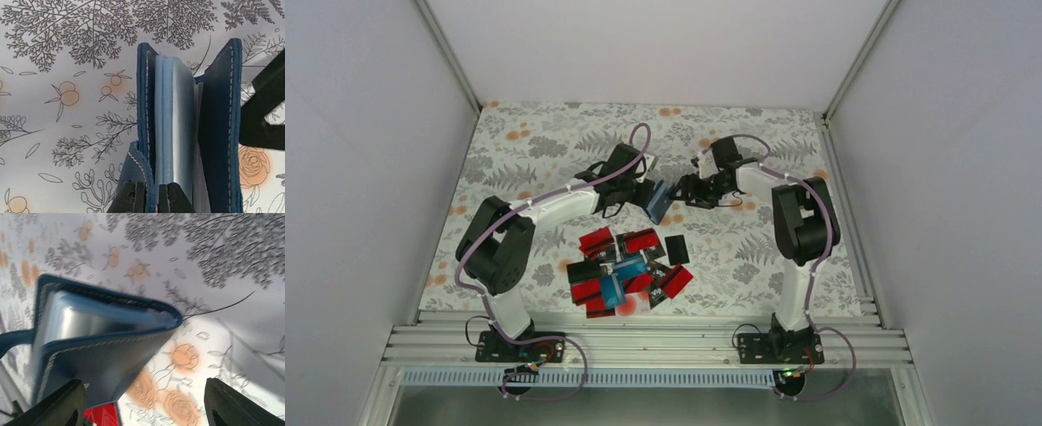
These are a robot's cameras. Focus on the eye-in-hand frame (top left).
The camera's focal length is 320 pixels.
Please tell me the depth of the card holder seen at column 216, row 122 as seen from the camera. 5.3in
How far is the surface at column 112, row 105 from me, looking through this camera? 7.8in
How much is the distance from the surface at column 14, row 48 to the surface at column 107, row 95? 2.5in
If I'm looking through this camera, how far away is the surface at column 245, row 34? 8.8in
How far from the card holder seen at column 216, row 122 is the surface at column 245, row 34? 4.5in
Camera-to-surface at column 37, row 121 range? 7.4in
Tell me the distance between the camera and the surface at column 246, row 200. 8.0in
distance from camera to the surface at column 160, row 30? 8.4in
